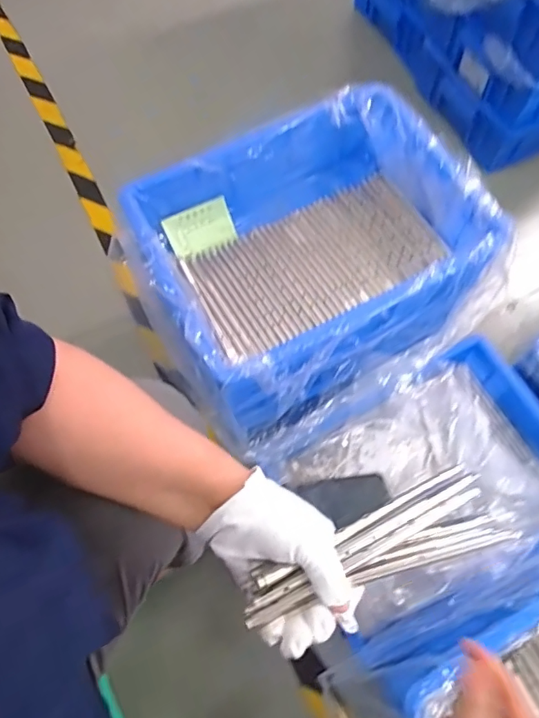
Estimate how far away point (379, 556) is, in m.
0.363
